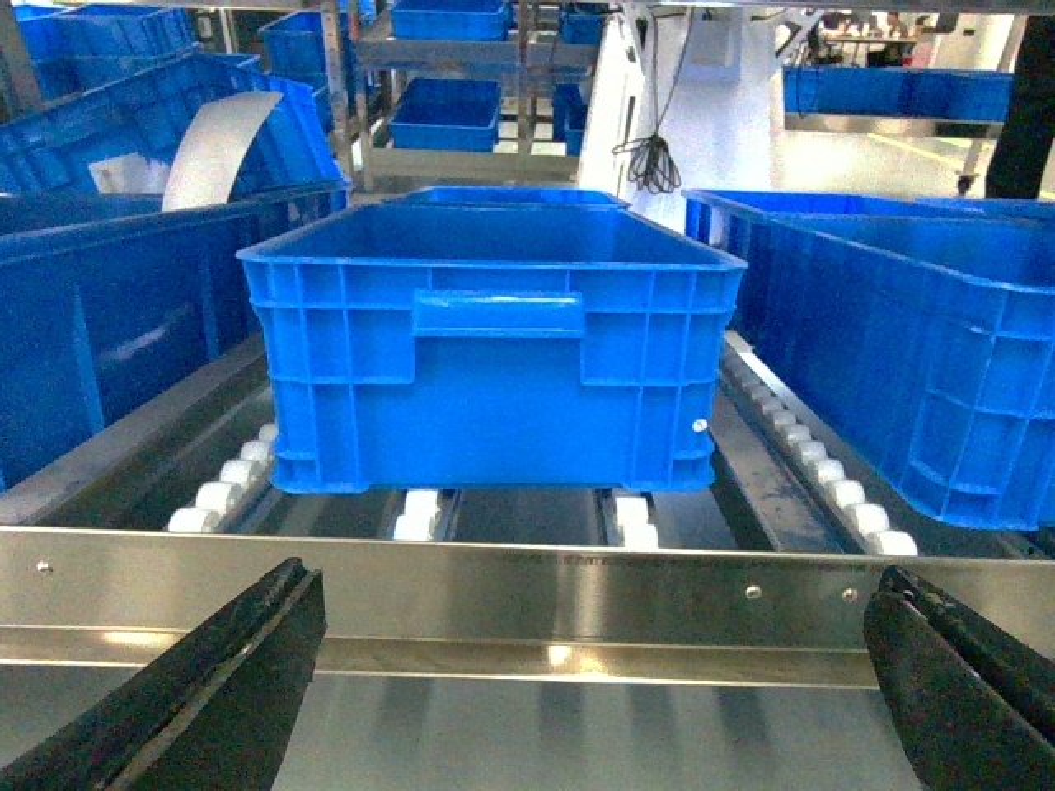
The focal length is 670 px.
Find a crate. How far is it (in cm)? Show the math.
Pixel: (497, 346)
Edges: (265, 341), (723, 339)
Size in pixels = sqrt((723 - 265)^2 + (341 - 339)^2) = 458 px
Actual size ≈ 29.3 cm
Depth = focal length * actual size / size in pixels = 670 * 29.3 / 458 = 42.9 cm
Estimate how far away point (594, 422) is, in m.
0.451
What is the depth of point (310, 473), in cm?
45.2
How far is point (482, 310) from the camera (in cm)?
39.8
